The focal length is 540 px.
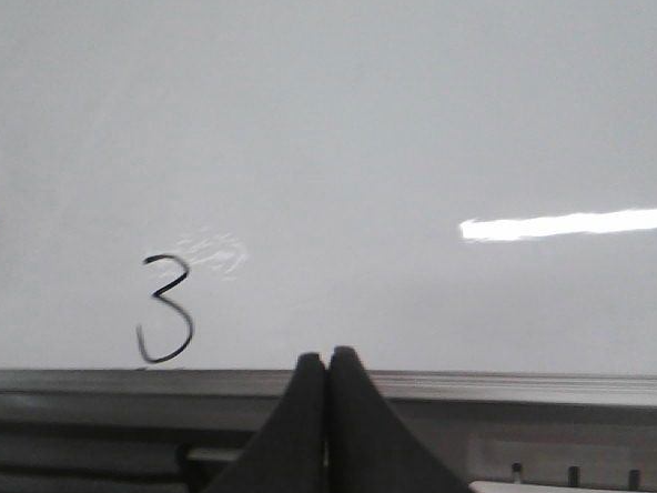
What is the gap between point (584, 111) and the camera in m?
0.318

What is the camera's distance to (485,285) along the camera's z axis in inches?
13.32

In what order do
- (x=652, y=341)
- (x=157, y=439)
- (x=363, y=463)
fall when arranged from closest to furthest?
1. (x=363, y=463)
2. (x=652, y=341)
3. (x=157, y=439)

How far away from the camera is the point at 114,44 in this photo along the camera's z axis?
43.6 centimetres

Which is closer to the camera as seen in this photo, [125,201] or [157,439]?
[125,201]

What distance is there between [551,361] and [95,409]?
0.360m

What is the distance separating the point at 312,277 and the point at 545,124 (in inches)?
6.95

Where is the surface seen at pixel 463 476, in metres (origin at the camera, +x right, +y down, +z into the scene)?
(0.106, 0.181, 0.432)

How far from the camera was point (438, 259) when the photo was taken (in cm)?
34.8

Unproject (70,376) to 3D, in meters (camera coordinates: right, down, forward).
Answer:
(-0.209, 0.106, 0.446)

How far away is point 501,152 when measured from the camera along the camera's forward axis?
334 mm

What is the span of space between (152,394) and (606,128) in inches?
14.21

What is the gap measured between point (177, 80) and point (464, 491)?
40.2 cm

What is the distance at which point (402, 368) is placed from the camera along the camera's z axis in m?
0.356

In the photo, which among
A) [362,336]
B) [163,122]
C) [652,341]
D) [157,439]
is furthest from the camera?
[157,439]

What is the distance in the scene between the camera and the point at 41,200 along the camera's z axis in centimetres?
46.1

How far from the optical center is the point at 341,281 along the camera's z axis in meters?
0.370

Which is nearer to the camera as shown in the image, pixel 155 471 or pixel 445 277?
pixel 445 277

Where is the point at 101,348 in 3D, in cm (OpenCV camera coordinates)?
(-18.1, 8.1, 43.7)

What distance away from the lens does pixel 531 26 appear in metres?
0.326

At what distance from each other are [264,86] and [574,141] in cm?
20.9

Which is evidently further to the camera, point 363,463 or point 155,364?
point 155,364

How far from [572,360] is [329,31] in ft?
0.857
